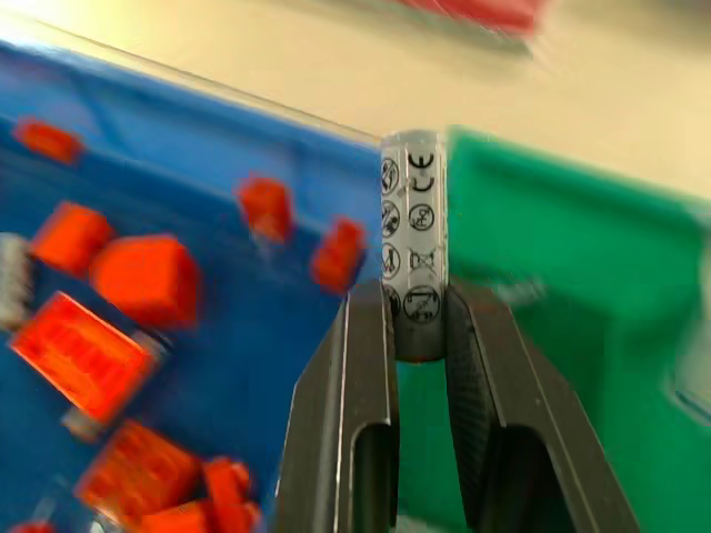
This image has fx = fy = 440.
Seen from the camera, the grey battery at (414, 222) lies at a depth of 0.088 m.
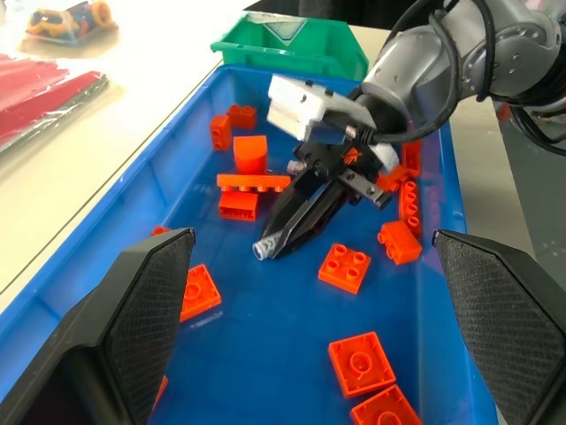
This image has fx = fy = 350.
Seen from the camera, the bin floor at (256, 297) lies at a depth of 0.232 m.
